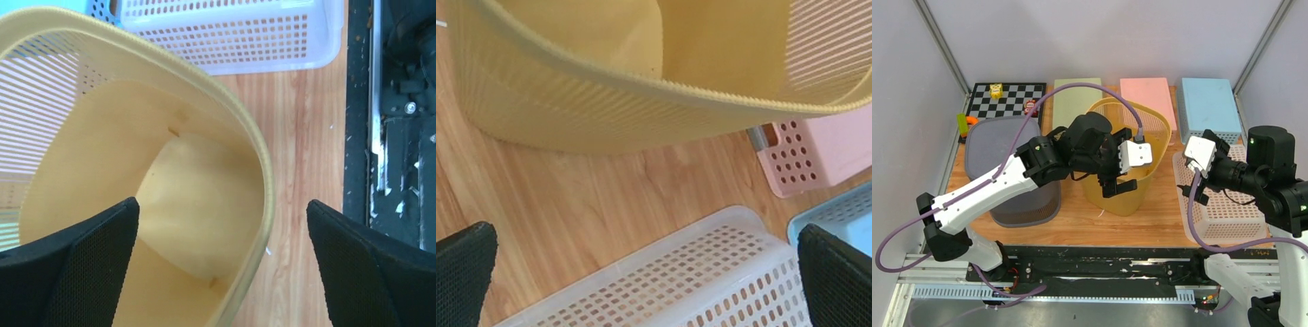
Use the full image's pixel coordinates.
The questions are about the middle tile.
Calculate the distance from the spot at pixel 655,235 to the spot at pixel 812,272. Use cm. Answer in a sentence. The straight-line distance between the spot at pixel 655,235 and the spot at pixel 812,272 is 39.1 cm.
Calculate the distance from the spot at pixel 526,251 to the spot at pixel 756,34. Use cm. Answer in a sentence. The straight-line distance between the spot at pixel 526,251 and the spot at pixel 756,34 is 27.8 cm.
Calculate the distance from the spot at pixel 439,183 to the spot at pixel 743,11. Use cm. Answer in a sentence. The straight-line distance between the spot at pixel 439,183 and the spot at pixel 743,11 is 29.7 cm.
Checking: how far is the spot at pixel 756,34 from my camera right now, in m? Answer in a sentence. Looking through the camera, the spot at pixel 756,34 is about 0.397 m away.
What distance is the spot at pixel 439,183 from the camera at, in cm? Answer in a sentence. Measured from the camera, the spot at pixel 439,183 is 44.4 cm away.
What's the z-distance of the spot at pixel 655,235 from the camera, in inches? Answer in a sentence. The camera sees the spot at pixel 655,235 at a depth of 20.5 in.
